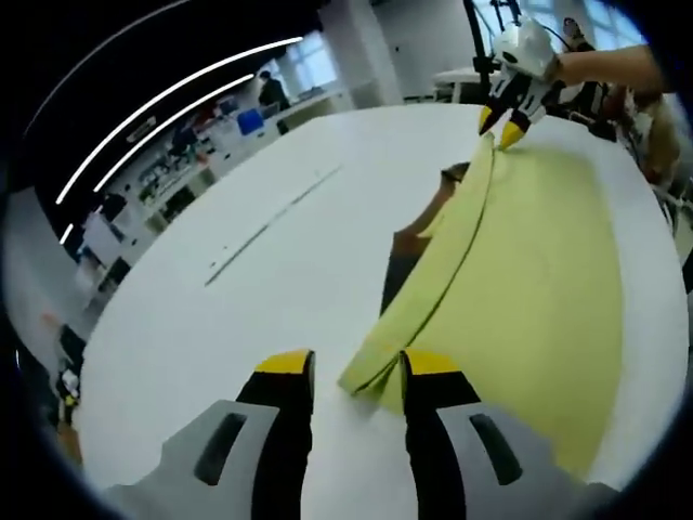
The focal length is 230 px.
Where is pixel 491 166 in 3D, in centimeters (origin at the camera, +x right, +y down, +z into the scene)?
(17.8, -11.8, 24.9)

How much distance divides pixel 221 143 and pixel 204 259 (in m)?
2.076

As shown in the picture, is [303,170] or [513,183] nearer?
[513,183]

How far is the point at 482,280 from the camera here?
0.159m

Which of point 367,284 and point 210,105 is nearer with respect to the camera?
point 367,284

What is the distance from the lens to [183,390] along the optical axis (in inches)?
6.36

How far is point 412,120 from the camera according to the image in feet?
1.573

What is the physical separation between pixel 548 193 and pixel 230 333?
0.385 meters

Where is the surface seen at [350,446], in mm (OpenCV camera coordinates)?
(-4, 119, 106)

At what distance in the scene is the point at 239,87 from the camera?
378.7 centimetres

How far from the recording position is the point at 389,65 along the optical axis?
299.3 centimetres

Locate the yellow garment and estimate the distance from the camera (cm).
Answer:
[540, 283], 13.7 cm

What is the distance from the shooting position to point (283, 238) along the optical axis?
0.282 meters

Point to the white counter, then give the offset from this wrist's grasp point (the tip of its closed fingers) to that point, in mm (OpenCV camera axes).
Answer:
(271, 249), offset (-104, -58, 151)

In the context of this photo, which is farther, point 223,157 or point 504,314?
point 223,157

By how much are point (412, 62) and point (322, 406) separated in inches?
190.18

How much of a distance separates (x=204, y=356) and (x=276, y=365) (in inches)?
6.63

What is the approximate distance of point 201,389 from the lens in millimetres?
159

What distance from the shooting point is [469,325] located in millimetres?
140
